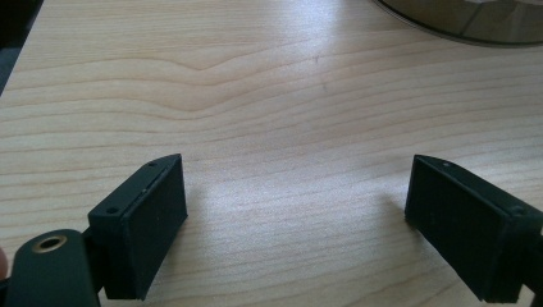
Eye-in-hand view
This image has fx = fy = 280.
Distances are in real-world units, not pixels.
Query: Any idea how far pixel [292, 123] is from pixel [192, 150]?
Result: 4.4 cm
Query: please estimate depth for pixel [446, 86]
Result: 13.1 cm
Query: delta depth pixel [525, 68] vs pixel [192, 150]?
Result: 2.1 cm
